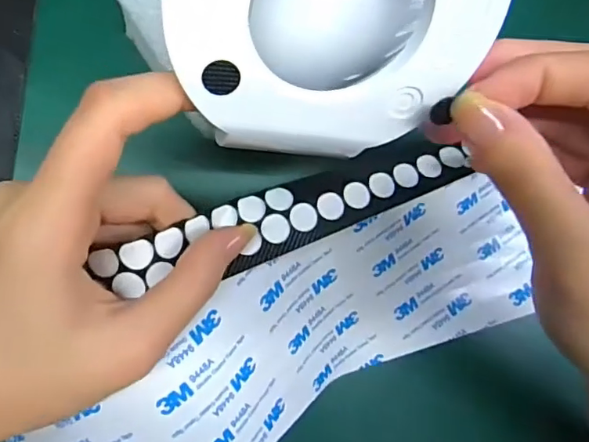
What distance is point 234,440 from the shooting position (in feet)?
0.612

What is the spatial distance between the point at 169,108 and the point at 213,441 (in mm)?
118

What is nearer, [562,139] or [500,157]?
[500,157]

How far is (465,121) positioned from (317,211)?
0.197ft

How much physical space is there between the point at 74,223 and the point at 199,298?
0.045 meters

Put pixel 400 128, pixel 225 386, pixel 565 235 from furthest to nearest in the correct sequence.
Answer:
pixel 225 386
pixel 400 128
pixel 565 235

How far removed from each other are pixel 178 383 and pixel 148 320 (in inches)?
1.43

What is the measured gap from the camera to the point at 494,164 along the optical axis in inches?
5.41

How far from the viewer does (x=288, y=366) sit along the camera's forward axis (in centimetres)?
20.7

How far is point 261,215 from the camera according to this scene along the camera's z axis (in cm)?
17.6

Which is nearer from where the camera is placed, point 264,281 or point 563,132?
point 563,132

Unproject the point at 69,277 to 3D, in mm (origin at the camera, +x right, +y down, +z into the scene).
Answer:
(-57, 14, 127)

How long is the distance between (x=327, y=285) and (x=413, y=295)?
0.050m

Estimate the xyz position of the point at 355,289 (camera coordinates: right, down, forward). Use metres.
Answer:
(0.026, 0.030, 0.225)

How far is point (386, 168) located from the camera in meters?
0.189

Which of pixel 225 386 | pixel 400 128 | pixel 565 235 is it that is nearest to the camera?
pixel 565 235

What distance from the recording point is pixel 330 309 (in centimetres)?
22.0

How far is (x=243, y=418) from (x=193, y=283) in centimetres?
6.6

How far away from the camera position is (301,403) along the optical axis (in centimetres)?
21.5

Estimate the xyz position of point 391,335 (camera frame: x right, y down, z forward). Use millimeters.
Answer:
(45, 53, 239)

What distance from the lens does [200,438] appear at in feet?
0.583

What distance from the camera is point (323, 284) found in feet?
0.696
